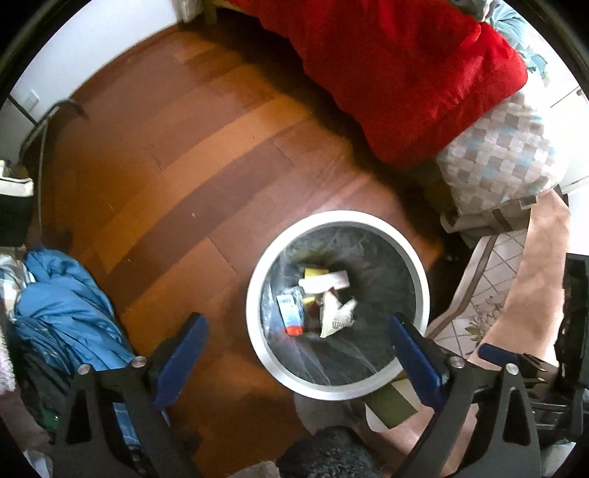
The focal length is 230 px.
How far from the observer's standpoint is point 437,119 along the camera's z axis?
0.34 m

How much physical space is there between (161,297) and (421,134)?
0.72 m

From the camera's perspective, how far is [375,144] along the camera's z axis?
51.5 cm

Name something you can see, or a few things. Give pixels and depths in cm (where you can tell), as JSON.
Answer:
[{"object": "white wall", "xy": [92, 47]}, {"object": "pale patterned cloth", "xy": [482, 287], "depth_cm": 33.9}, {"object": "trash", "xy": [333, 317], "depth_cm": 41.2}, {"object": "single round bin", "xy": [253, 294], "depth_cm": 24.8}, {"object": "wooden floor", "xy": [191, 166], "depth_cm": 53.7}]

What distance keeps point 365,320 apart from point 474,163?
39.7 cm

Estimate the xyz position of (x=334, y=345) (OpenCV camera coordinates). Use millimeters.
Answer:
(73, 184, 399)

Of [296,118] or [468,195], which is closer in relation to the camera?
[468,195]

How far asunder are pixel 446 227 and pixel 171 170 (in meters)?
0.82

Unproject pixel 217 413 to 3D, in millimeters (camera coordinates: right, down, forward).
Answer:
(-207, 433, 448)

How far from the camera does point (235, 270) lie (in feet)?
1.69

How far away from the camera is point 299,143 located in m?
0.59

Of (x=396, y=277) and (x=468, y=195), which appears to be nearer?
(x=396, y=277)

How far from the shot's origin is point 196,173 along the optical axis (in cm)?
53.6

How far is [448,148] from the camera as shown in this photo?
1.230 feet

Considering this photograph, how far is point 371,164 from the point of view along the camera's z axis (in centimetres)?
60.5

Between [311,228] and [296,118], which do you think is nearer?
[311,228]

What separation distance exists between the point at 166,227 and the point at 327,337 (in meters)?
0.47

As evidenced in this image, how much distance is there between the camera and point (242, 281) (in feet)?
1.68
